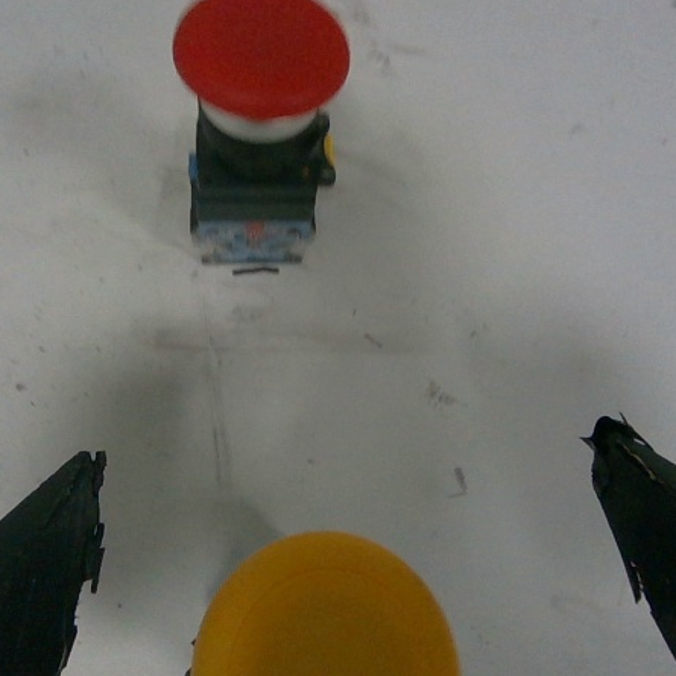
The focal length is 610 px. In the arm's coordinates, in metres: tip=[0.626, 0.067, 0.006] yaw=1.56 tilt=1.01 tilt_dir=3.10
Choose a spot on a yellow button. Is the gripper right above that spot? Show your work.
Yellow button: at (327, 605)
Spot straight below the gripper: (286, 525)
Offset right in the picture ≈ 0.000 m
Offset up in the picture ≈ -0.023 m
Picture right, in the arm's axes = (cos(yaw), sin(yaw)) = (cos(1.56), sin(1.56)) = (0.011, 1.000)
Picture up, in the arm's axes = (-sin(yaw), cos(yaw)) = (-1.000, 0.011)
Move = offset right · picture right + offset up · picture up = 0.000 · (0.011, 1.000) + (-0.023) · (-1.000, 0.011) = (0.023, 0.000) m
Goal = tip + move = (0.626, 0.067) + (0.023, 0.000) = (0.649, 0.067) m
Distance to move = √(0.023² + 0.000²) = 0.023 m
Lined up (within 0.02 m)? 0.023 ≥ 0.02, so no
